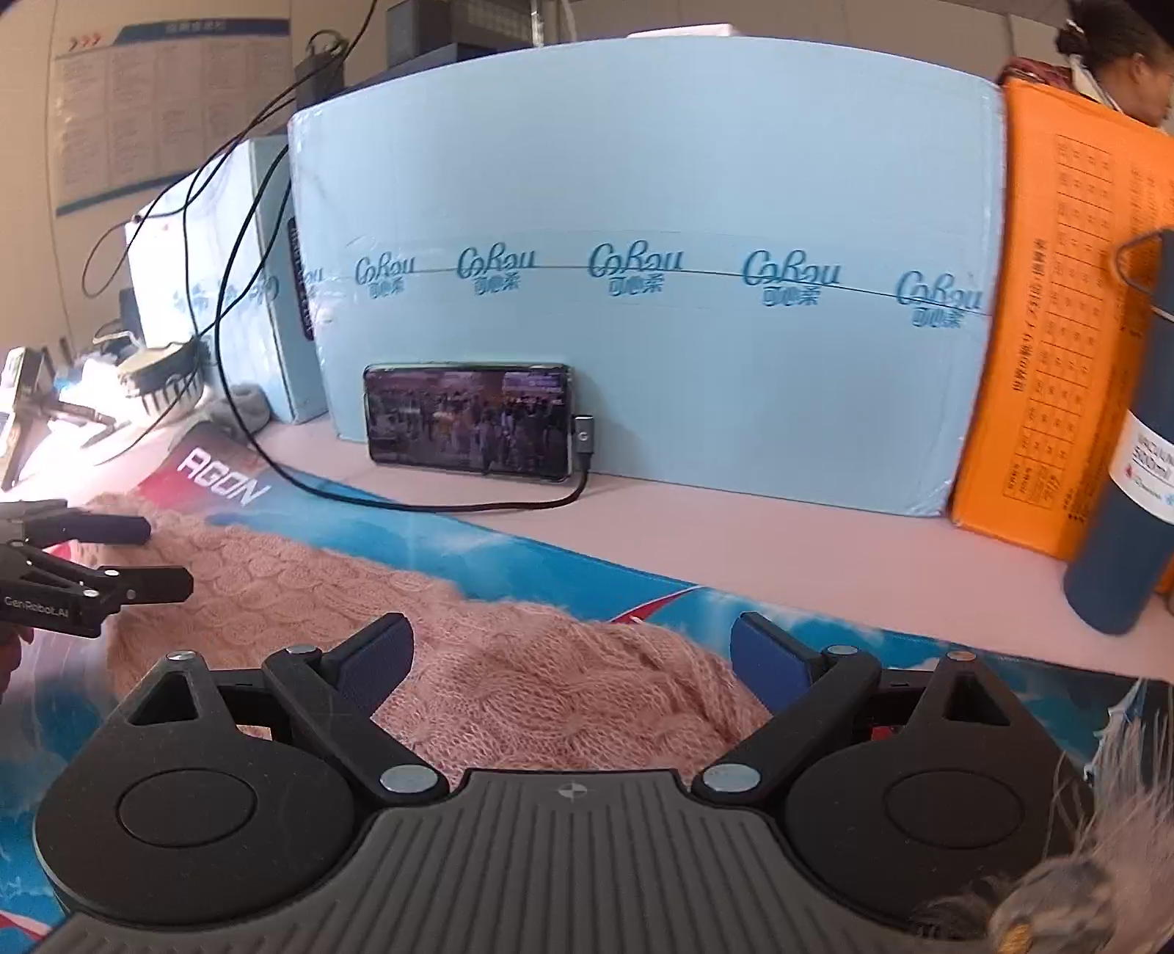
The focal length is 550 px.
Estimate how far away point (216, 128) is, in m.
1.534
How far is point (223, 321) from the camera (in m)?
0.472
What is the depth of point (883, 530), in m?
0.293
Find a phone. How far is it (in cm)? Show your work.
Pixel: (483, 419)
Edge pixels: (467, 365), (467, 471)
Span in the image = 471 - 365 = 106 px
Actual span ≈ 7.2 cm
Distance from the camera = focal length × actual span / span in the image = 550 × 7.2 / 106 = 37.4 cm
